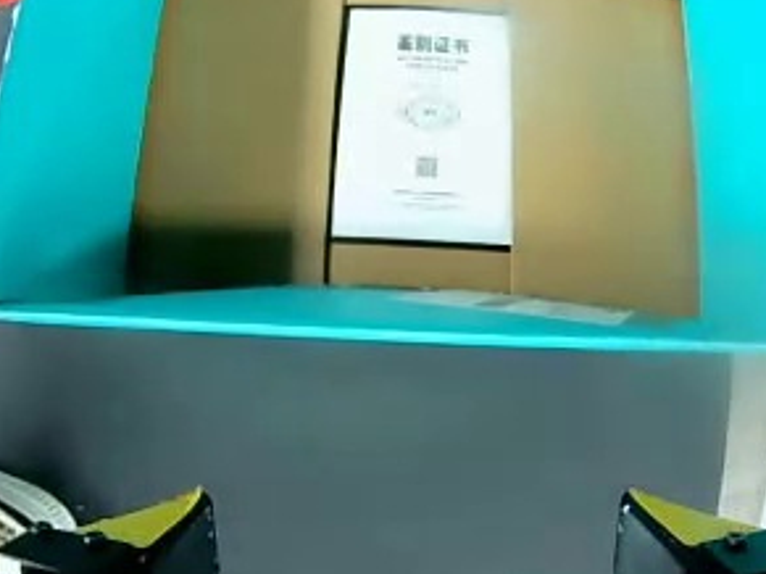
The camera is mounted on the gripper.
If this picture were projected onto a screen, which side would the shoebox be on for the audience in front: left or right? right
Which border of the frame, right or left, lies furthest from the shoebox? left
